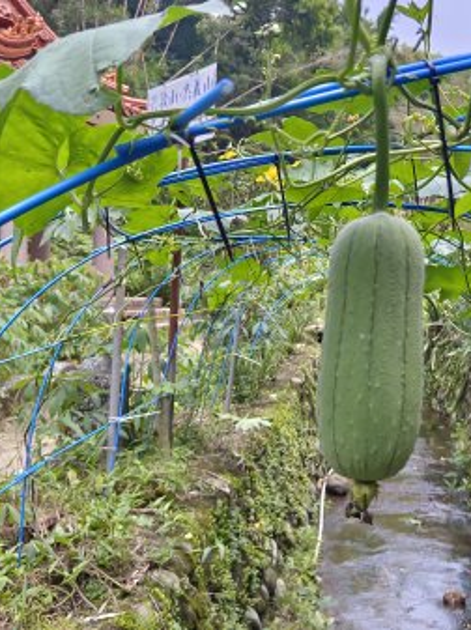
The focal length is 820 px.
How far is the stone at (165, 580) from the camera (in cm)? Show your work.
Edges: (148, 573), (182, 589)
Actual size ≈ 12.0 cm
Size in pixels = √((182 - 148)² + (589 - 573)²) = 38 px
Distance = focal length · actual size / size in pixels = 820 · 12.0 / 38 = 258.9 cm
